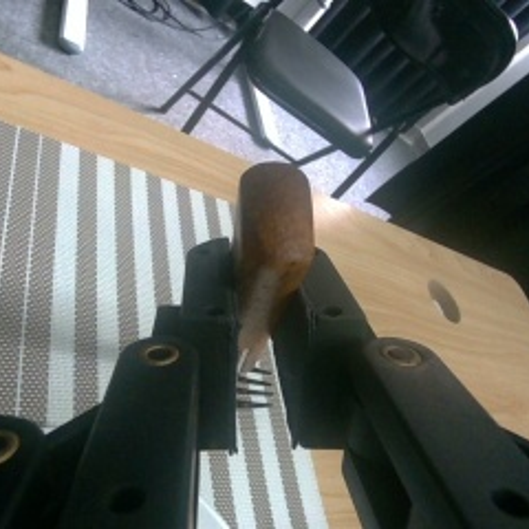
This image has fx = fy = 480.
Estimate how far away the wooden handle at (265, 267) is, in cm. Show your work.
True size ≈ 1.2 cm
Edges: (236, 267), (307, 267)
Apparent size = 307 − 236 = 71 px
Distance = focal length × true size / apparent size = 480 × 1.2 / 71 = 8.1 cm
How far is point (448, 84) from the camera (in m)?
0.97
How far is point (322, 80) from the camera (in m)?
1.14
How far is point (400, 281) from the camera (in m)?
0.45
